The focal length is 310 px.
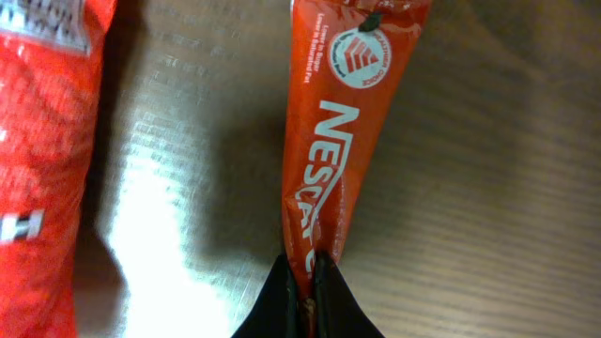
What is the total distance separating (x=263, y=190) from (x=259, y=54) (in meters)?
0.038

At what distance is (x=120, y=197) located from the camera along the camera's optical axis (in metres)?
0.085

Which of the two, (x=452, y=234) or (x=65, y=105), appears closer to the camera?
(x=65, y=105)

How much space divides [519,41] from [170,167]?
0.109 metres

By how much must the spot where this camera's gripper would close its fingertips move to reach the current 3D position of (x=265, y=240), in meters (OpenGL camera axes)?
(-0.010, 0.012, 0.000)

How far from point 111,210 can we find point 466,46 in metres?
0.113

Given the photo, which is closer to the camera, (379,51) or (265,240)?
(379,51)

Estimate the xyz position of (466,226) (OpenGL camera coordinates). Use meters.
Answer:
(0.058, -0.020, -0.105)

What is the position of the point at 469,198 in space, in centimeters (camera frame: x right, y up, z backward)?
(5.8, -1.0, -10.2)

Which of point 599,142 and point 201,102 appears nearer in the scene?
point 201,102

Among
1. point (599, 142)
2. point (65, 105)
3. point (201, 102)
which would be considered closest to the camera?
point (65, 105)

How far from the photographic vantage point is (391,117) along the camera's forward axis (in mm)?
91

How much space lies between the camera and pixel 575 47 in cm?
9.4

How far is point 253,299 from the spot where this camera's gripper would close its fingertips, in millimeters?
18

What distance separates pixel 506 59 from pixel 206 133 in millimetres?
92

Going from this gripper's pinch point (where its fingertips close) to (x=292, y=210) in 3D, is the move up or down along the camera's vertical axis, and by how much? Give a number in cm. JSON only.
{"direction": "up", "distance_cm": 2.3}

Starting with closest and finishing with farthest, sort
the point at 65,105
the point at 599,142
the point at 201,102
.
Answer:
1. the point at 65,105
2. the point at 201,102
3. the point at 599,142

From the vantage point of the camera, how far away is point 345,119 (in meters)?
0.078

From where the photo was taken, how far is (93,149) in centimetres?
8.1

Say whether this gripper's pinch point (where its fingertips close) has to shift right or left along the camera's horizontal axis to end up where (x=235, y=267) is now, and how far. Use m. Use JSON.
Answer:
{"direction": "left", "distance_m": 0.020}

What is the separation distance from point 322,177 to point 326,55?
0.101 feet

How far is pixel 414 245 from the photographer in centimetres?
10.4

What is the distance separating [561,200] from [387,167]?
69 millimetres

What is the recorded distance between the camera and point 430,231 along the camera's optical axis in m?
0.103

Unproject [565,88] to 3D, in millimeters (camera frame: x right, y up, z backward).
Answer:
(86, 25, -97)

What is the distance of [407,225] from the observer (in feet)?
0.332

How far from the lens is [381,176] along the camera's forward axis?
0.313 feet
